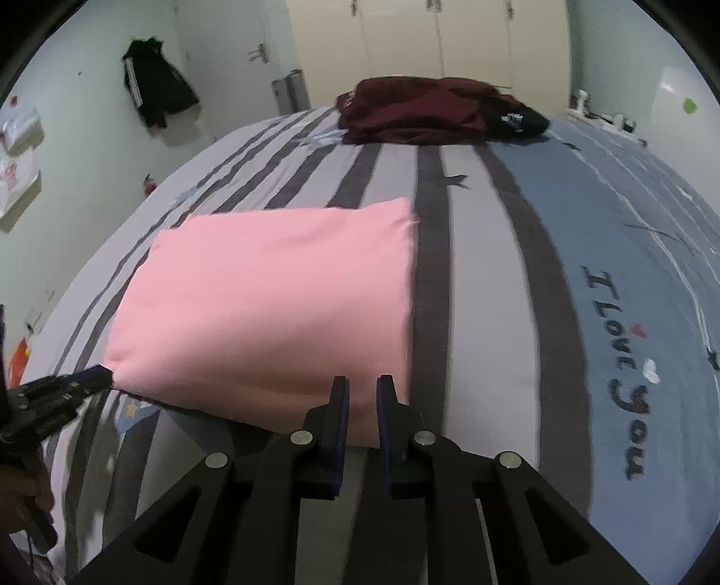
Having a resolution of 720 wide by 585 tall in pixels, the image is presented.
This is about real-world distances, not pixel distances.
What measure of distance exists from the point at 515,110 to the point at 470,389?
2.118ft

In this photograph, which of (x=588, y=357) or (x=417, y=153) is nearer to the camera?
(x=588, y=357)

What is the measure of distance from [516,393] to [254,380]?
0.171m

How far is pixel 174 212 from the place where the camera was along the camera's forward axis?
457mm

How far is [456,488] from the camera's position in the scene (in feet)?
0.176

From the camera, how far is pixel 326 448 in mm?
72

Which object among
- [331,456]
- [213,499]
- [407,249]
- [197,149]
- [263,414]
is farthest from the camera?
[197,149]

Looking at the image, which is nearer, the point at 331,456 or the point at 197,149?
the point at 331,456

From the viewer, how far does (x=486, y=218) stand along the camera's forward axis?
278 mm

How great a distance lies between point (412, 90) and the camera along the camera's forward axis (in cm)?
45.2

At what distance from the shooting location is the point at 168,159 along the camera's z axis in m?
1.721

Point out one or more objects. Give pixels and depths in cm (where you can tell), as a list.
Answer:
- bedsheet (495, 270): 22.7 cm
- black jacket (155, 97)

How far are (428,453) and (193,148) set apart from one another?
2.955 meters

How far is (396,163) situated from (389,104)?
230mm

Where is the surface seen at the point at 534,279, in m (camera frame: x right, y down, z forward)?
(0.157, -0.028, 0.216)

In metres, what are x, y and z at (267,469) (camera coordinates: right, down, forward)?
(-0.024, 0.041, 0.061)

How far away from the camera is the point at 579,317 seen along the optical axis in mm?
184

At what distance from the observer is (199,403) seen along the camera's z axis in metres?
0.160
